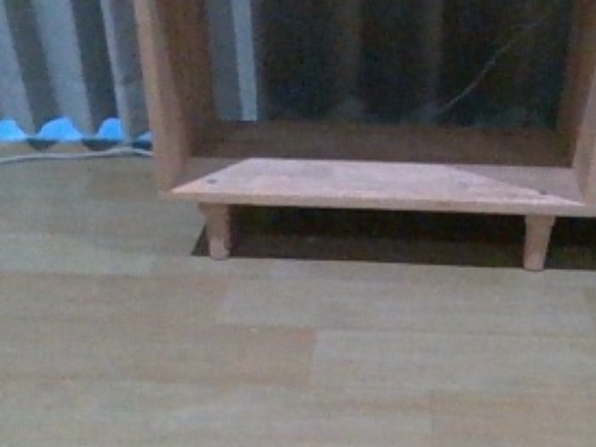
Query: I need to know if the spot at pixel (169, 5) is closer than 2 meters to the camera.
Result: yes
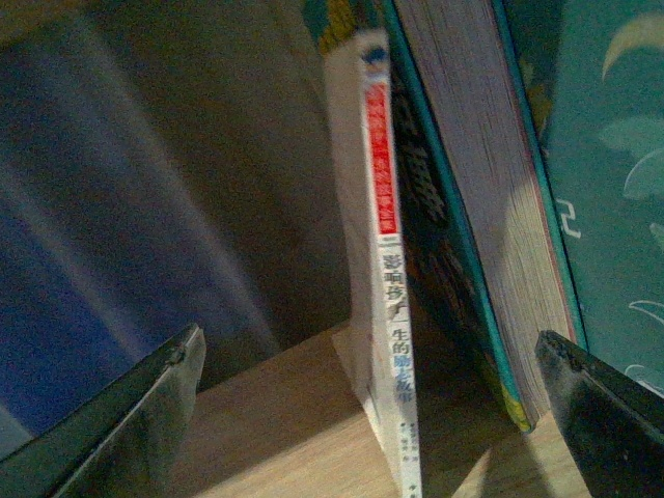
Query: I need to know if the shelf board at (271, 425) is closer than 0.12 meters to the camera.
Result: no
